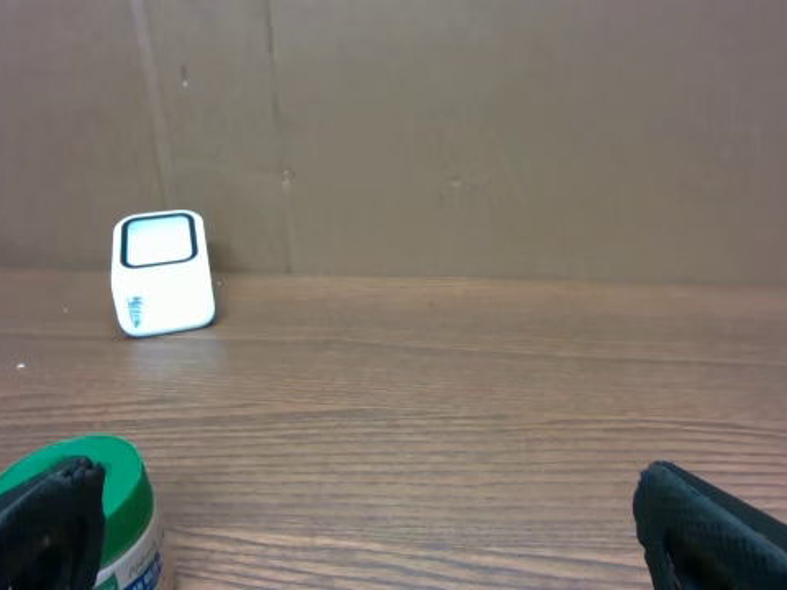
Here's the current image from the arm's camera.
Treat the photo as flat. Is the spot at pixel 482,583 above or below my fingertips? below
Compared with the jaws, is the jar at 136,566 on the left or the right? left
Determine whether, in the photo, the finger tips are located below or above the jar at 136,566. above
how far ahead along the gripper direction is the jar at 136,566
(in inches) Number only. 3.5
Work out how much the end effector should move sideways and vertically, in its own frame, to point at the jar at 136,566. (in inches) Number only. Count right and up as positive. (-4.3, -5.3)
